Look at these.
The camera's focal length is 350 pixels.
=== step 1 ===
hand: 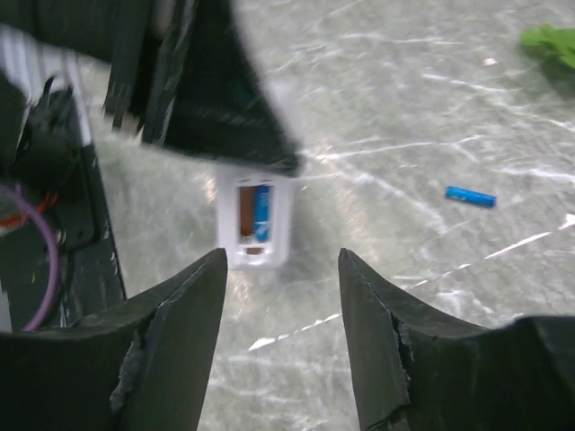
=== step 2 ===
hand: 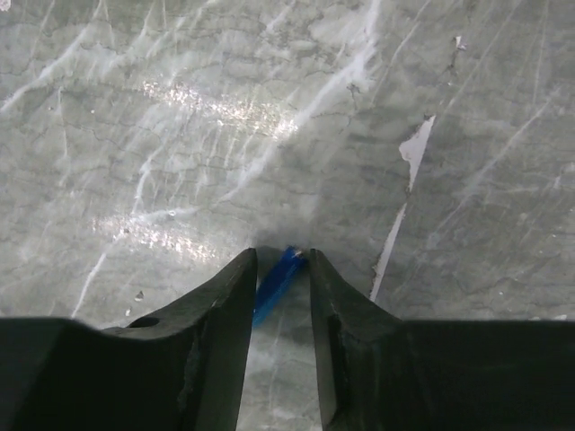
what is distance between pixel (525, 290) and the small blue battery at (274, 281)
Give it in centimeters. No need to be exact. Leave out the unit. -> 11
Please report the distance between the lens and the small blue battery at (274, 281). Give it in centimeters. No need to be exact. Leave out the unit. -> 15
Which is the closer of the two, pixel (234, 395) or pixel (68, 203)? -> pixel (234, 395)
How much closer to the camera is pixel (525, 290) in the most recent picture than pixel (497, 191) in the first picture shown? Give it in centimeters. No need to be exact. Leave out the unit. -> 18
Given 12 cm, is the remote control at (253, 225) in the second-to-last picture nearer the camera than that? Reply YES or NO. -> NO
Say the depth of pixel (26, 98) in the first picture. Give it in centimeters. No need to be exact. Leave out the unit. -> 31
